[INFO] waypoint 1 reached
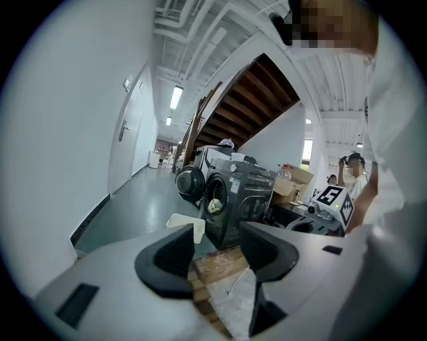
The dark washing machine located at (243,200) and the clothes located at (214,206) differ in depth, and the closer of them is the dark washing machine.
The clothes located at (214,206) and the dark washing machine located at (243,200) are 30.9 cm apart.
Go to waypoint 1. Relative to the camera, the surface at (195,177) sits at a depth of 121.9 cm.
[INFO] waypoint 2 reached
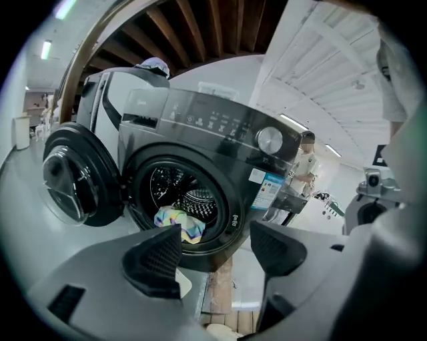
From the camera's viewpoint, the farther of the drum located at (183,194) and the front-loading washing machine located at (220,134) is the drum.
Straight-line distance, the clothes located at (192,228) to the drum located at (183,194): 43.9 cm.
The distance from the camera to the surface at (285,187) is 77.6 cm.
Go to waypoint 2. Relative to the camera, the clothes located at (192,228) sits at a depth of 36.6 cm.
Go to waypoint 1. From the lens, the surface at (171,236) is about 7.1 cm away.
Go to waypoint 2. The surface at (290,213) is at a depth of 75.9 cm.
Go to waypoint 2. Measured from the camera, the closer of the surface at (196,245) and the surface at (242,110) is the surface at (242,110).
